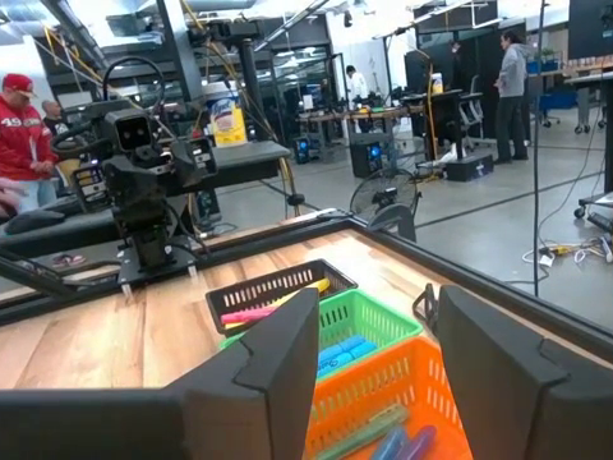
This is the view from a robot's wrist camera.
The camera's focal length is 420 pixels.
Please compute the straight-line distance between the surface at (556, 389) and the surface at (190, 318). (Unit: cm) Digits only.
56.3
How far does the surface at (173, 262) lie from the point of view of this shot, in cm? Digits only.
74.3
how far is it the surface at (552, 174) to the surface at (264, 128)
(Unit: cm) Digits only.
382.6
